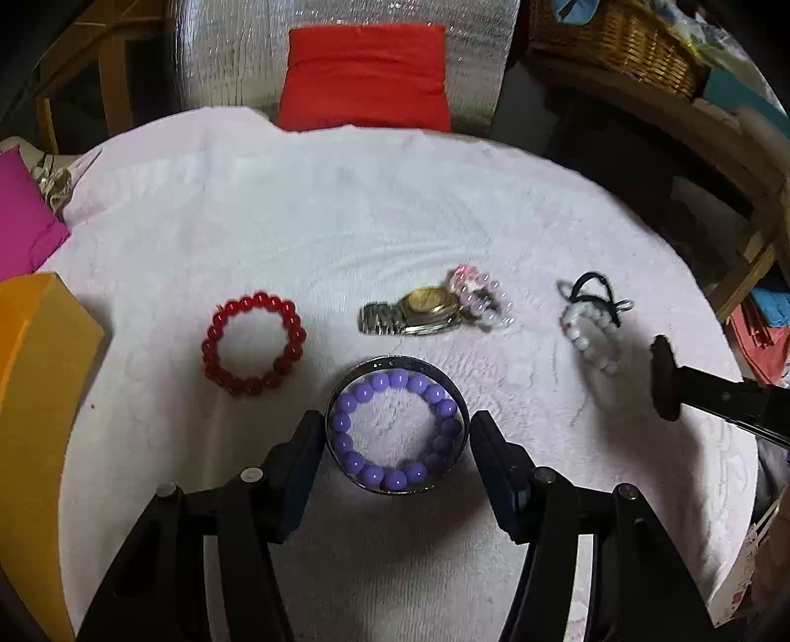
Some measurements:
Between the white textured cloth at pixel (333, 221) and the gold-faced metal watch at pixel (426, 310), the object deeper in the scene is the white textured cloth.
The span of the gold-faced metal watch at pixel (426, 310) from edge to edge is 2 centimetres.
